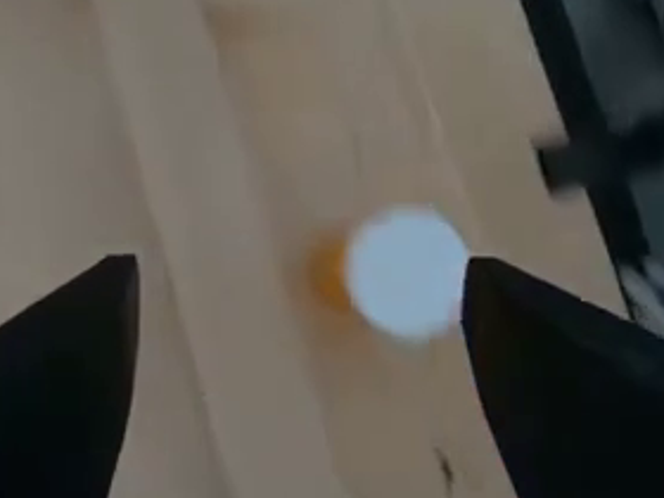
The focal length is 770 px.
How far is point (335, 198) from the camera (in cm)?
34.2
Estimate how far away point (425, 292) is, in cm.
27.4
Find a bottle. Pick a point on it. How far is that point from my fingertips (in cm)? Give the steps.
Where the fingertips would meet: at (315, 300), depth ≈ 11.0 cm
Bottle: at (394, 271), depth ≈ 27.4 cm
Forward = object depth - fingertip depth = 27.4 - 11.0 = 16.4 cm
Right of the fingertips ≈ 4.3 cm
Down from the fingertips ≈ 1.8 cm
Total distance = √(forward² + right² + down²) = √(16.4² + 4.3² + 1.8²) = 17.0 cm
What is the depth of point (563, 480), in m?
0.082
